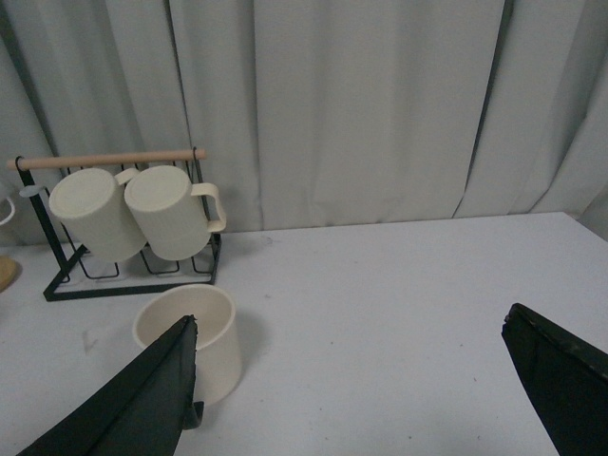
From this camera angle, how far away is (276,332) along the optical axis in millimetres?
450

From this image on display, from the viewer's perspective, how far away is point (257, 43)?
1.518ft

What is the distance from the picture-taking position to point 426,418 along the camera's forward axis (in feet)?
1.15

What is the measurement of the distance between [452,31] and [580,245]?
0.39 metres

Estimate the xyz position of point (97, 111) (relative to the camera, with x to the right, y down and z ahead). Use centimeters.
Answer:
(-27.4, -16.0, 49.6)

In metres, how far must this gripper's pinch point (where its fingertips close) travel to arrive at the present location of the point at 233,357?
0.29

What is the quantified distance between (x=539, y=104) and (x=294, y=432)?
1.776ft

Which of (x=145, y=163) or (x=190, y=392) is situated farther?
(x=145, y=163)

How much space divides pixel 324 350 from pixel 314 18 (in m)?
0.39

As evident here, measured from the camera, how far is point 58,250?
0.53 meters

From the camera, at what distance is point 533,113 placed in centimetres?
54.7

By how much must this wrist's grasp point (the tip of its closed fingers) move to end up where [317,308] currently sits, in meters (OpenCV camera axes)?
(0.009, 0.074, 0.385)

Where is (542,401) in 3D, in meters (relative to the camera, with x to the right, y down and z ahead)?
(0.055, 0.039, 0.086)

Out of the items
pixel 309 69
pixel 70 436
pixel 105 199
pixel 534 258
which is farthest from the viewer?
pixel 534 258

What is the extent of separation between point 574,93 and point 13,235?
2.957 ft

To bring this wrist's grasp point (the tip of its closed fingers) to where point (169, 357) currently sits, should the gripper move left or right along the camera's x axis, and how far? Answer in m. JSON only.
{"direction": "left", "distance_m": 0.037}

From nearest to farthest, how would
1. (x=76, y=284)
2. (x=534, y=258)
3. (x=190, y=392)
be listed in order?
(x=190, y=392)
(x=76, y=284)
(x=534, y=258)

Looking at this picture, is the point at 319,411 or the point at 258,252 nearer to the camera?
the point at 319,411

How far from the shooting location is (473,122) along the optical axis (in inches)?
21.67

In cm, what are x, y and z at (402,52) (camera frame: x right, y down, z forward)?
(12.8, -23.6, 49.2)

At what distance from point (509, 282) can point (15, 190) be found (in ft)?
2.38

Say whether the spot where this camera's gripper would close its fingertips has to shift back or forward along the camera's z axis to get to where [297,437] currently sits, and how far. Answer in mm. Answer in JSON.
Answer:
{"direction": "forward", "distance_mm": 237}

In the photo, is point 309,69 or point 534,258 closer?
point 309,69

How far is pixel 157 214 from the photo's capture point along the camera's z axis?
42.0 centimetres

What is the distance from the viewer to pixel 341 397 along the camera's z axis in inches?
14.61

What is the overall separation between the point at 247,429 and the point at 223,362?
0.214 ft

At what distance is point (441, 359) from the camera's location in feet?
1.34
